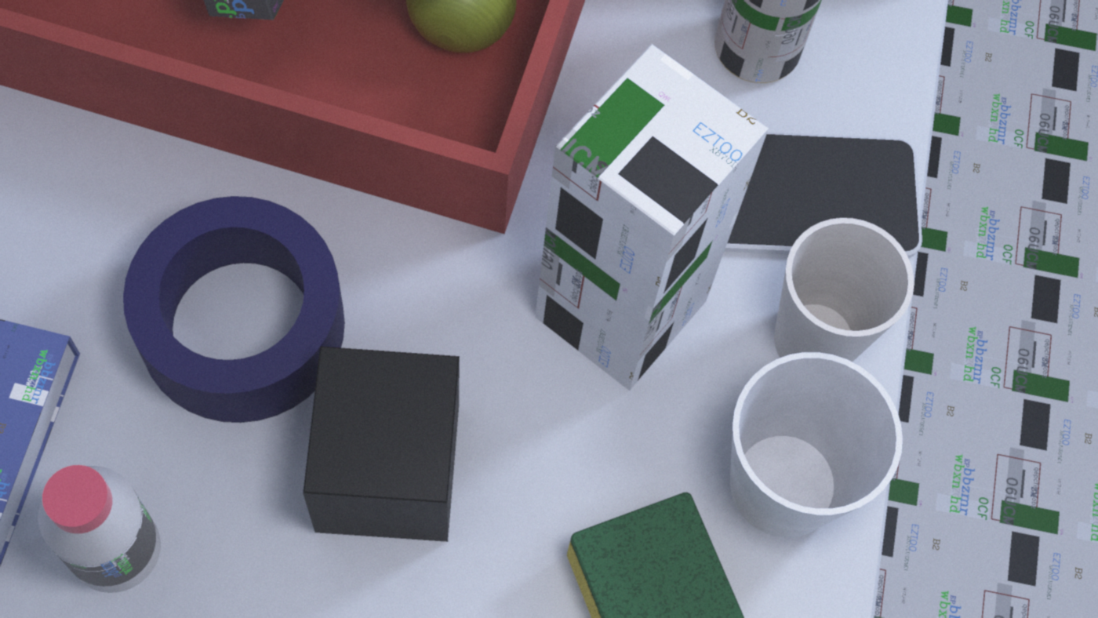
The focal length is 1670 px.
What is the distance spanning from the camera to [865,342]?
2.822 feet

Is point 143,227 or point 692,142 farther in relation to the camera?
point 143,227

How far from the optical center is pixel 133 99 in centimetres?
93.8

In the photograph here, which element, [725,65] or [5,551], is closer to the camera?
[5,551]

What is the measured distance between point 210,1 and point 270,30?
0.07m

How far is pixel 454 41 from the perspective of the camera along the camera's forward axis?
960 millimetres

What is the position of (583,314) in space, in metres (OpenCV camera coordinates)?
(0.018, 0.003, 0.881)

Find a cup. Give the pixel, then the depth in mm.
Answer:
[841,289], 923 mm

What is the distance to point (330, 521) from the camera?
86.0cm

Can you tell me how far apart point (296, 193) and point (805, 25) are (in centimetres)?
30.5

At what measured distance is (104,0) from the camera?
1.00 m

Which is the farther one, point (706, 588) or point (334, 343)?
point (334, 343)

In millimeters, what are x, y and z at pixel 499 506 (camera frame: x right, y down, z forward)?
(-27, 105, 893)

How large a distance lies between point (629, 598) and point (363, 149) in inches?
11.04

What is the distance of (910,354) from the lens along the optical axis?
1.93 metres

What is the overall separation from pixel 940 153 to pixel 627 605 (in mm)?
1319

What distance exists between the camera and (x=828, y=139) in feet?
3.21

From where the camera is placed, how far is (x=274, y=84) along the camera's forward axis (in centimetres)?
98.0

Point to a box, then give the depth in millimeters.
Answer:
(642, 213), 738 millimeters
